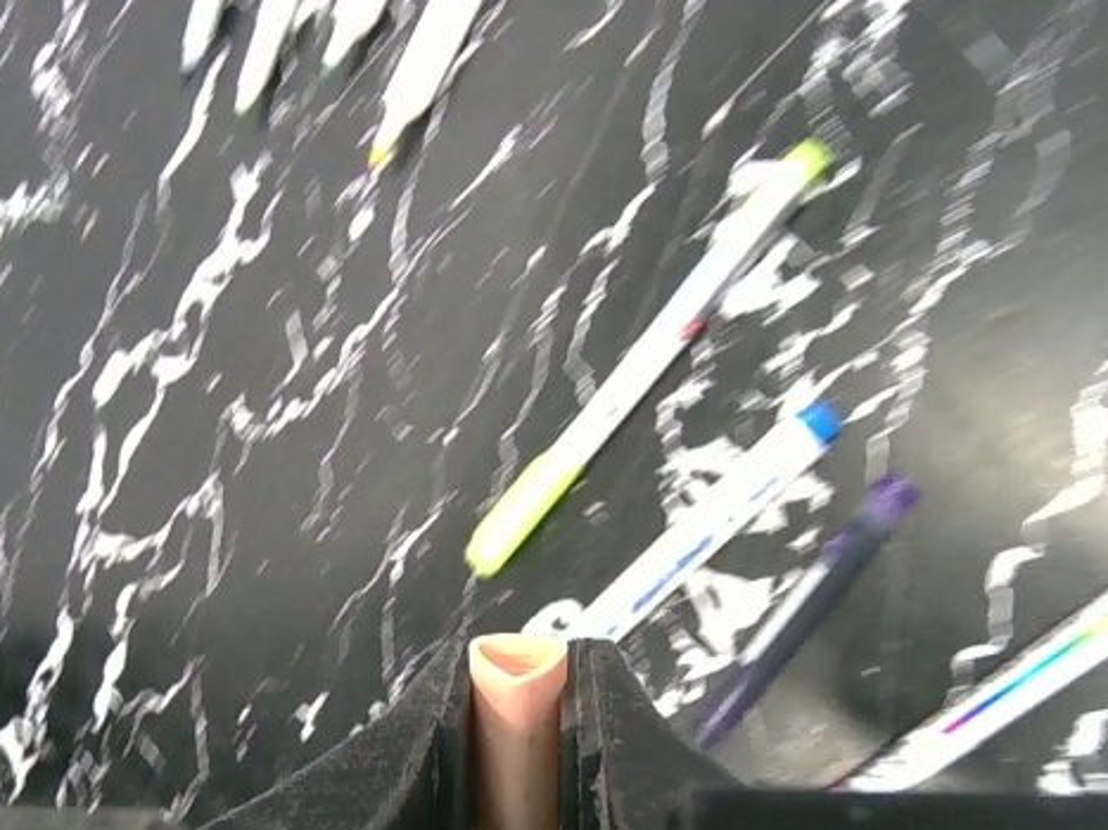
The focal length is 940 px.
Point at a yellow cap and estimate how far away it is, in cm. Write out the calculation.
Pixel: (546, 480)
Edges: (470, 568), (559, 463)
Size in pixels = sqrt((559 - 470)^2 + (568 - 463)^2) = 138 px
Real size: about 4.0 cm
Depth = focal length * real size / size in pixels = 940 * 4.0 / 138 = 27.2 cm
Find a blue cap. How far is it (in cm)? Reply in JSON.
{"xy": [822, 420], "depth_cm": 22.9}
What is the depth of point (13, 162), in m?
0.389
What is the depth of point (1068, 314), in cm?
21.0
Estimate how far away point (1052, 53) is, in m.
0.212
